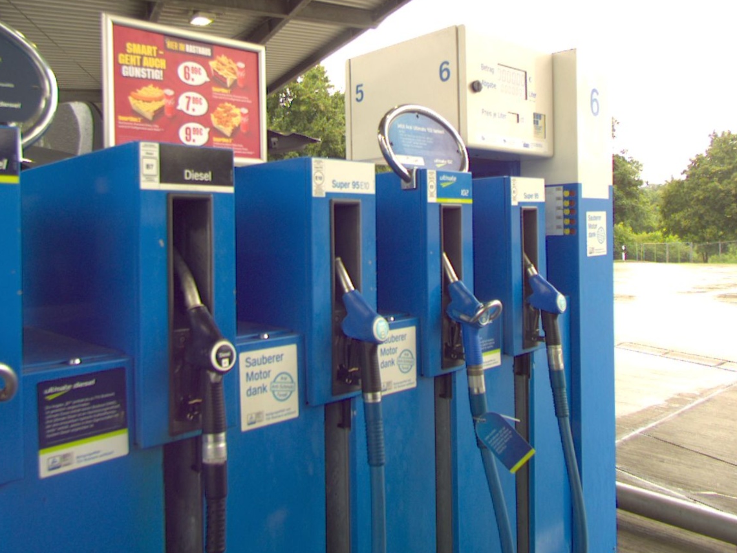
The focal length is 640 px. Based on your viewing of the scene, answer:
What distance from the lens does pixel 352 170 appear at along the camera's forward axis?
6.00 ft

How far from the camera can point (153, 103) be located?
132cm

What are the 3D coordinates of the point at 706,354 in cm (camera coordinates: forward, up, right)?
(853, -92, 423)

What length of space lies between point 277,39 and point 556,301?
14.2m

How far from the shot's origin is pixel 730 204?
5113 cm

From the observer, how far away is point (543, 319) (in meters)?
11.5

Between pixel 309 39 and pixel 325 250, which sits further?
pixel 325 250

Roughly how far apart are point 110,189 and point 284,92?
1.86m

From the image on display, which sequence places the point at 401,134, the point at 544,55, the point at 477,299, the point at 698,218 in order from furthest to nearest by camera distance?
1. the point at 698,218
2. the point at 477,299
3. the point at 544,55
4. the point at 401,134

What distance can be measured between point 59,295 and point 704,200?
57616 millimetres

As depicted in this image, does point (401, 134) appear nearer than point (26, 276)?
Yes

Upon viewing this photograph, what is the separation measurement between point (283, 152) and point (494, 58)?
0.84 m

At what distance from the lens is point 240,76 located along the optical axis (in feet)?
4.74

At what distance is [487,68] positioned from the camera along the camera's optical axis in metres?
1.76

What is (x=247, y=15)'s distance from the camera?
1.56m

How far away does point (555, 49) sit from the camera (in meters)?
2.09

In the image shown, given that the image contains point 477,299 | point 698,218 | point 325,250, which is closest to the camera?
point 325,250

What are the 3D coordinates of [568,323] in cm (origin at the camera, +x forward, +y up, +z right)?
(1131, -75, 338)

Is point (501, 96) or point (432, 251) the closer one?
point (501, 96)

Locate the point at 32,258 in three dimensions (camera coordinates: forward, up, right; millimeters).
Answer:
(2195, 59, -1194)

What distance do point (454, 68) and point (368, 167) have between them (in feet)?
1.72

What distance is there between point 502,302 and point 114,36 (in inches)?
540

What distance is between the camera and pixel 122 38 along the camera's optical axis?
1378 mm
